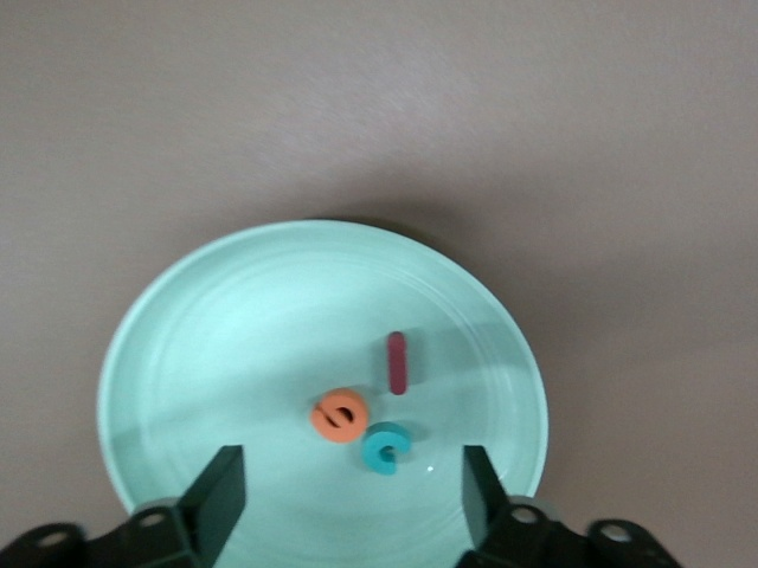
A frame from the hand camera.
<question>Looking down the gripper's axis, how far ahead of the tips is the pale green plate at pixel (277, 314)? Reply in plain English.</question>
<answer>Ignoring sideways offset, the pale green plate at pixel (277, 314) is ahead of the fingertips along the approach axis by 0.045 m.</answer>
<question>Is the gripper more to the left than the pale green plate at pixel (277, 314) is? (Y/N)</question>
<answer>N</answer>
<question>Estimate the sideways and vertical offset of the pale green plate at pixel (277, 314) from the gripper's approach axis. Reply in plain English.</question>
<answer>The alignment correction needed for the pale green plate at pixel (277, 314) in the gripper frame is 0.037 m to the left and 0.047 m up.</answer>
